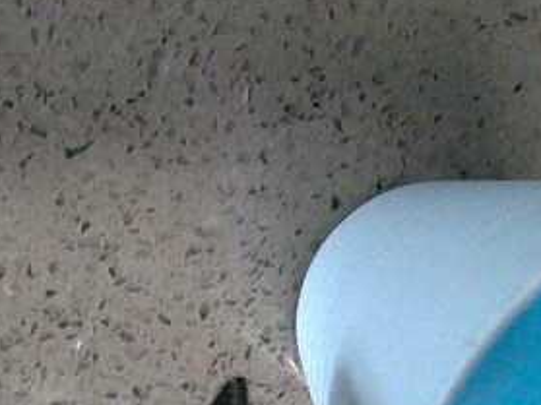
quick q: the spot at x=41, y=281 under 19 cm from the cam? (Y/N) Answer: Y.
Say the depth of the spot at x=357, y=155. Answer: 16 cm.
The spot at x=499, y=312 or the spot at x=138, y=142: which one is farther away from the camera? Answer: The spot at x=138, y=142.
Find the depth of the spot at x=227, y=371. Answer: 16 cm.
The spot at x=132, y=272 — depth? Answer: 15 cm.
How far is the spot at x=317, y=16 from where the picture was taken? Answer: 15 cm.
